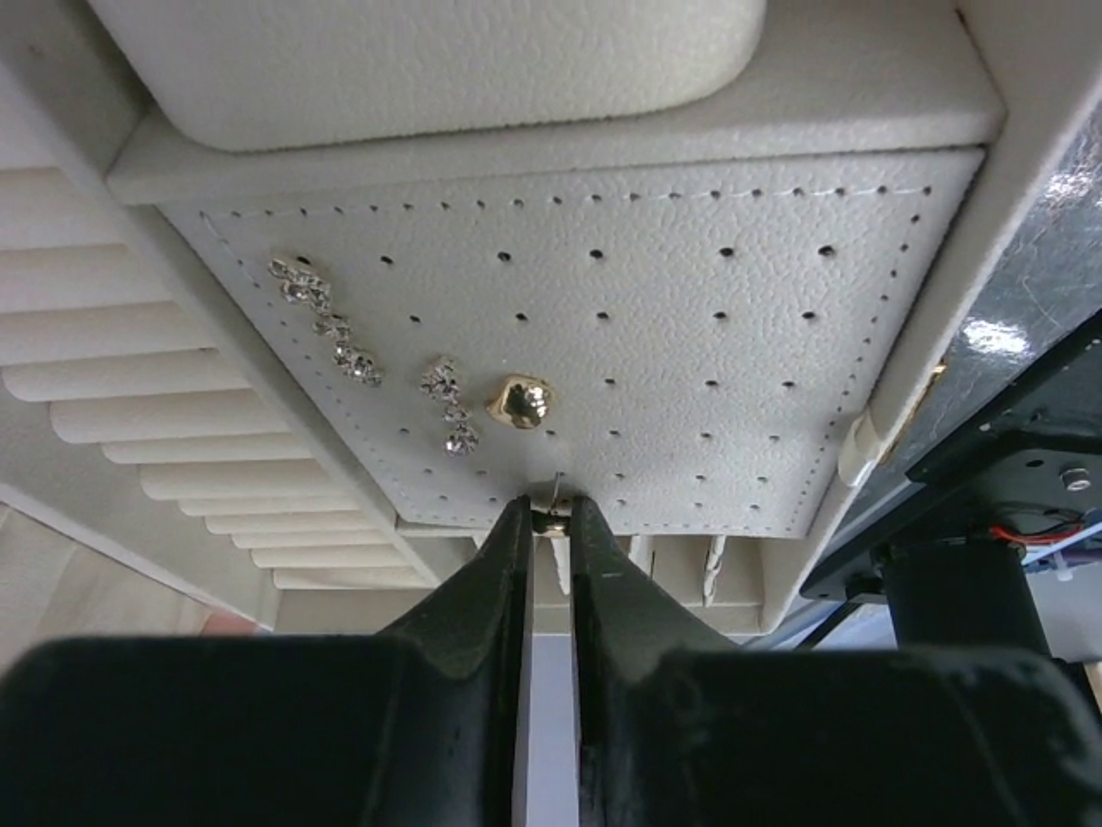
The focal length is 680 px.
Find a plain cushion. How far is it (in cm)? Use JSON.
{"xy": [433, 59], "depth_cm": 6.5}
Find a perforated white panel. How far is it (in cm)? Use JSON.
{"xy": [724, 329], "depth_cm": 9.6}
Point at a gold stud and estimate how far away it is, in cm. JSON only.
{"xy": [520, 402], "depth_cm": 11.3}
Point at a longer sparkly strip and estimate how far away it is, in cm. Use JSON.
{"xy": [302, 283], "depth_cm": 9.1}
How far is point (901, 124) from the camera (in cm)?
6.7
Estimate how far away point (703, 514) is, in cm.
14.7
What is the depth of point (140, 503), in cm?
16.5
